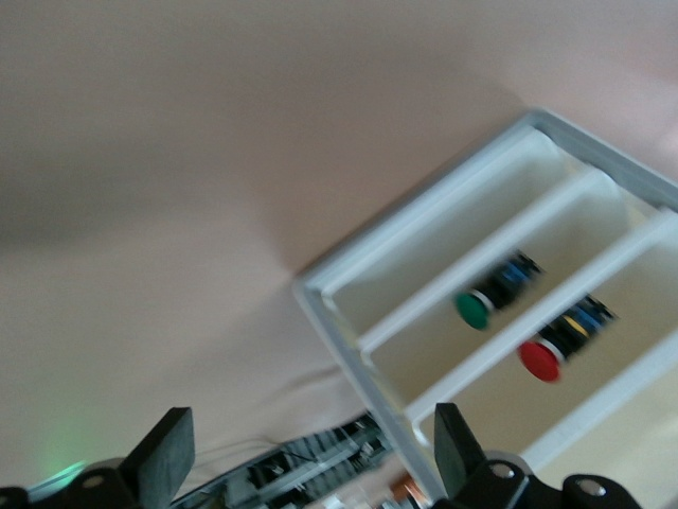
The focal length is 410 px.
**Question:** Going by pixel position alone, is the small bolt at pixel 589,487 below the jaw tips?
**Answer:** Yes.

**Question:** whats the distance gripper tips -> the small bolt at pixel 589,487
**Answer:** Estimated at 0.097 m.

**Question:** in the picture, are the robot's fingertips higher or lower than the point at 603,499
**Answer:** The robot's fingertips are higher in the picture.

